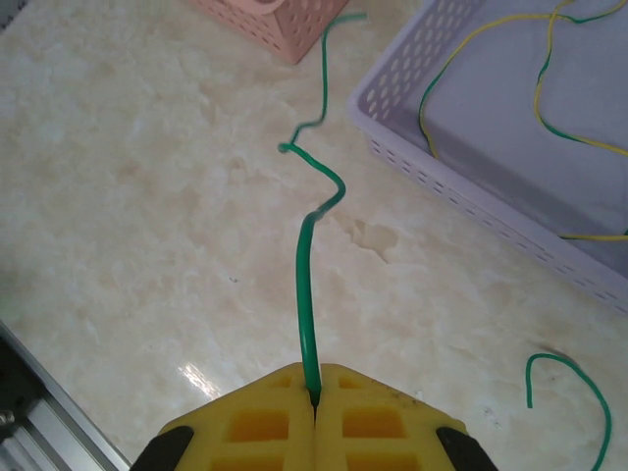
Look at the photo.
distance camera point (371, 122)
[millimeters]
approx. 261mm
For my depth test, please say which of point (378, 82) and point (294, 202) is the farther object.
point (294, 202)
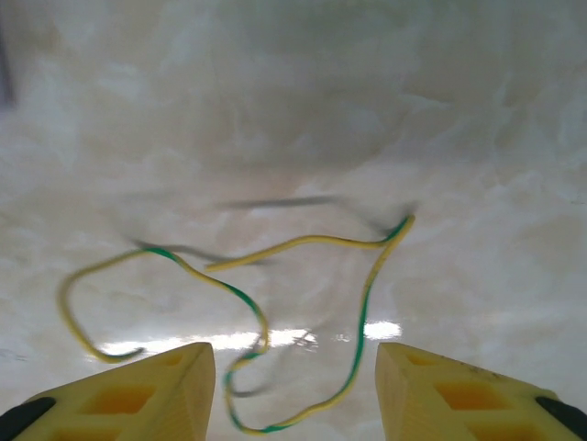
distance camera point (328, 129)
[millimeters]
approx. 157mm
